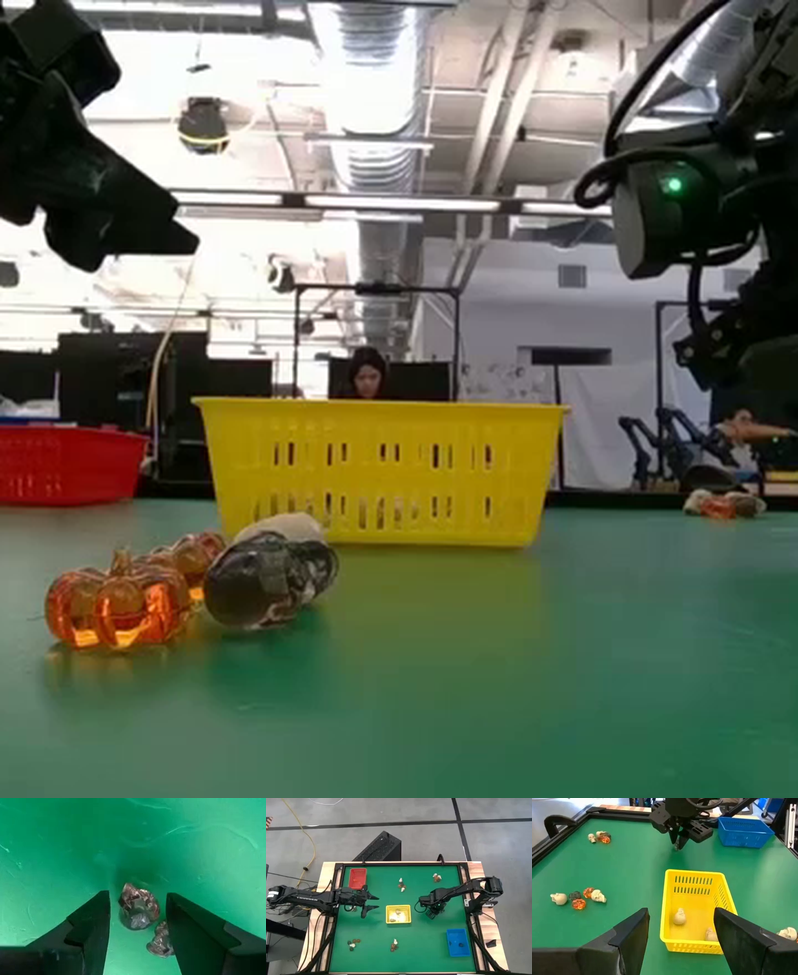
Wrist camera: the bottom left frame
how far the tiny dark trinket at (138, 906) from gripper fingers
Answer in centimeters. It's 0.4 cm.
